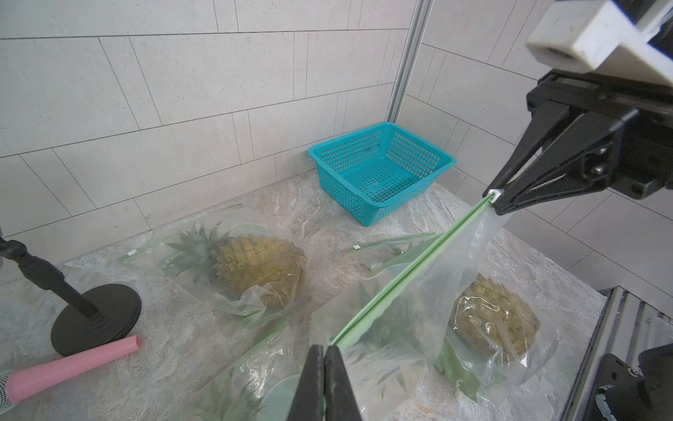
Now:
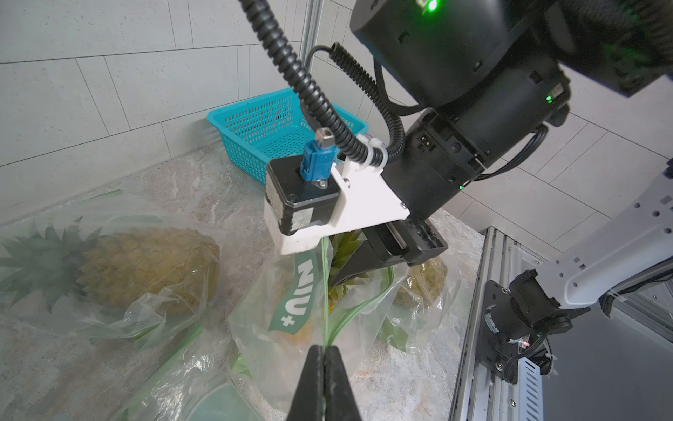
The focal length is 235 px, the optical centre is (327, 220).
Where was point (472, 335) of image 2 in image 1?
[574, 414]
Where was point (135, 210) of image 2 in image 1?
[250, 220]
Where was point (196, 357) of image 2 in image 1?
[280, 345]
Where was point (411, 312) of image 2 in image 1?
[487, 359]
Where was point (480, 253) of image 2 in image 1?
[597, 317]
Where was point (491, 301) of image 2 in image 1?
[608, 381]
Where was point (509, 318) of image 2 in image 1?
[636, 409]
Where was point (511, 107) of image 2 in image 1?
moved
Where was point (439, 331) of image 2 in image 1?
[524, 395]
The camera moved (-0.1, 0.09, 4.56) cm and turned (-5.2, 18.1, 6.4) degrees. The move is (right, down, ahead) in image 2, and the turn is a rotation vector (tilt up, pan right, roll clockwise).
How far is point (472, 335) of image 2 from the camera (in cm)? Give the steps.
In image 1: (574, 414)
Lens distortion: small, but non-square pixels can throw off triangulation
Depth by eye ≈ 44.1 cm
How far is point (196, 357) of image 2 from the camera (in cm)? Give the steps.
In image 1: (280, 345)
Lens distortion: small, but non-square pixels can throw off triangulation
Depth by eye ≈ 31.5 cm
